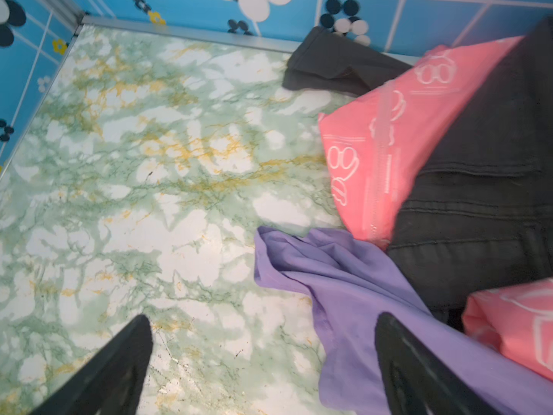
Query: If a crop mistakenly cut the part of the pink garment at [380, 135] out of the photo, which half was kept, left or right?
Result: Left
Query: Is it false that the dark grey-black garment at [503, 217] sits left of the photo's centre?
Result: Yes
